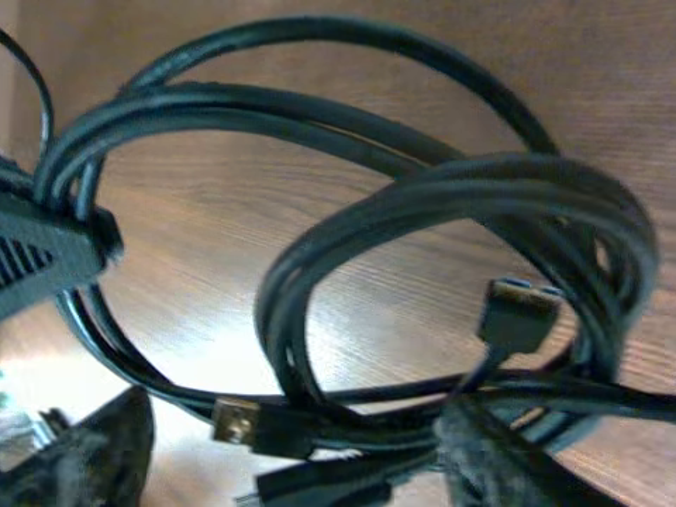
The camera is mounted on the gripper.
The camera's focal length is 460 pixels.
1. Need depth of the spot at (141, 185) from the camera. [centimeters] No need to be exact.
Estimated at 43 centimeters.
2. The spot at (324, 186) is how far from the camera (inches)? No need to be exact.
Looks like 11 inches.
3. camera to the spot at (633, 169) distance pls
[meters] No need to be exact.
About 0.18 meters from the camera.
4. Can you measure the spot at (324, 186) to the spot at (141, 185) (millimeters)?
My estimate is 242 millimeters.
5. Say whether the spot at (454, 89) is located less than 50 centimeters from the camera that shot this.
yes
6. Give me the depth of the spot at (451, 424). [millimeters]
Looks like 91 millimeters.
